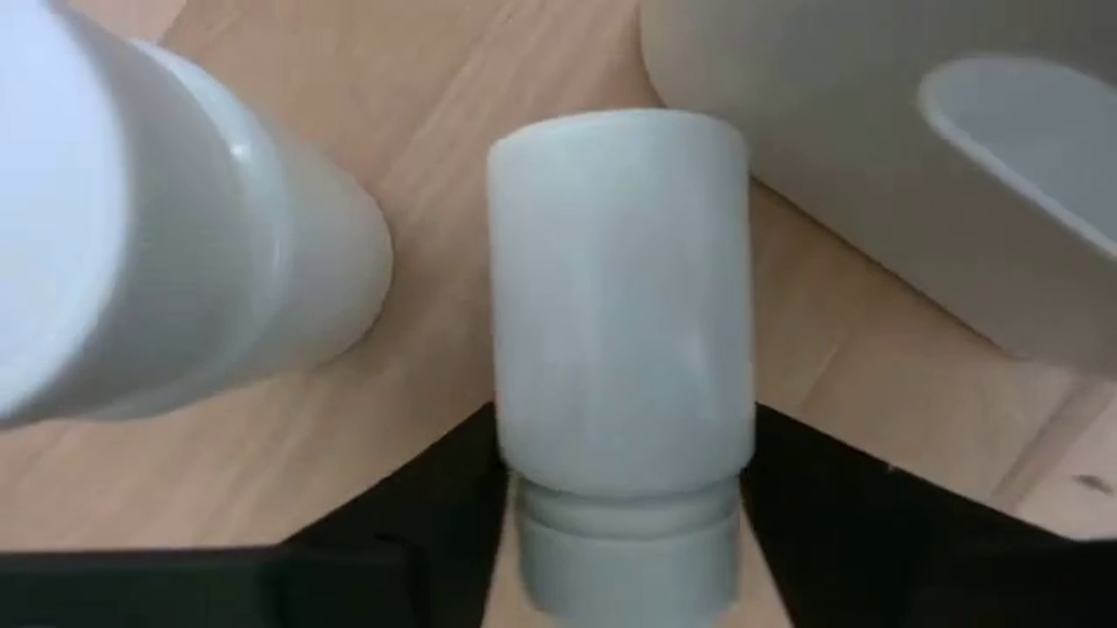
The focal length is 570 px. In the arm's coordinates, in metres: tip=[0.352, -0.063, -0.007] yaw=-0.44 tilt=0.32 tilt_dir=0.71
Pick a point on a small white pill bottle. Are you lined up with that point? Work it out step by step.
Small white pill bottle: at (620, 351)
Where the gripper would land: (615, 418)
Error right in the picture: about -0.007 m
Error up in the picture: about 0.017 m
Picture right, in the arm's axes = (cos(yaw), sin(yaw)) = (cos(-0.44), sin(-0.44)) = (0.905, -0.426)
Picture up, in the arm's axes = (-sin(yaw), cos(yaw)) = (0.426, 0.905)
Move = error right * picture right + error up * picture up = -0.007 * (0.905, -0.426) + 0.017 * (0.426, 0.905) = (0.001, 0.018) m
Goal = tip + move = (0.352, -0.063) + (0.001, 0.018) = (0.353, -0.045) m
Length of the move = sqrt(0.001^2 + 0.018^2) = 0.018 m
Lined up (within 0.02 m)? 0.018 < 0.02, so yes
